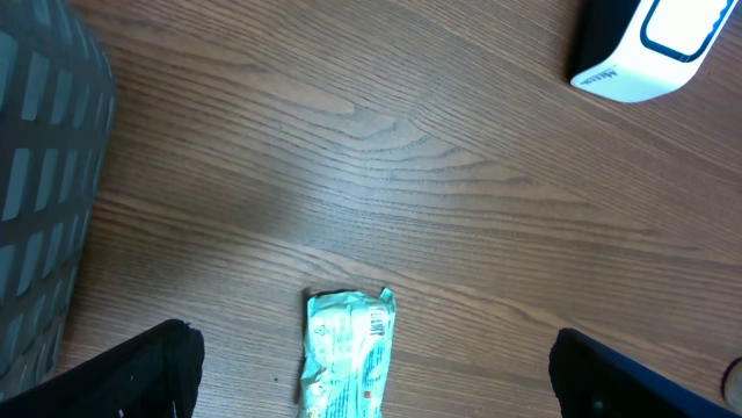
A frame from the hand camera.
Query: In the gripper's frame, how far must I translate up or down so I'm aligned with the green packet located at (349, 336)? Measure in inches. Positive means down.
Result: +6.0
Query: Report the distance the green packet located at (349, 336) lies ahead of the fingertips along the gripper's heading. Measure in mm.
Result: 158
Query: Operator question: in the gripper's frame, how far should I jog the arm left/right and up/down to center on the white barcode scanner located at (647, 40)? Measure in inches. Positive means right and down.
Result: [+8.7, -2.5]
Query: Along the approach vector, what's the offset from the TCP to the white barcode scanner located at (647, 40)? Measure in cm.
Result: 26.0
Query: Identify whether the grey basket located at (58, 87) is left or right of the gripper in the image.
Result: left
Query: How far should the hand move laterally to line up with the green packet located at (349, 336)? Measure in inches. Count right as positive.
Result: -0.7
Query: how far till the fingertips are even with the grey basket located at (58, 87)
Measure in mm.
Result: 92
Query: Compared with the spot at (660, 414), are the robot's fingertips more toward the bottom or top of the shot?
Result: top
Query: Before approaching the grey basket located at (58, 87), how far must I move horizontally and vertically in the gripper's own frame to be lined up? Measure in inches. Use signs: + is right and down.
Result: [-5.2, -1.9]
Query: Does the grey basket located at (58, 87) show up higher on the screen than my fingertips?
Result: yes
